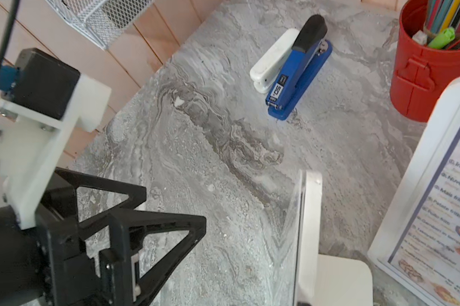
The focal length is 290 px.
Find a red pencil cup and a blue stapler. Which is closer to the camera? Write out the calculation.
Red pencil cup: pixel (426, 68), depth ≈ 30.2 cm
Blue stapler: pixel (311, 50), depth ≈ 43.3 cm
Depths: 30.2 < 43.3
Closer: red pencil cup
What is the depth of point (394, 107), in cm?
40.0
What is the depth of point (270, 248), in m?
0.359
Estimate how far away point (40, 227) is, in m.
0.155
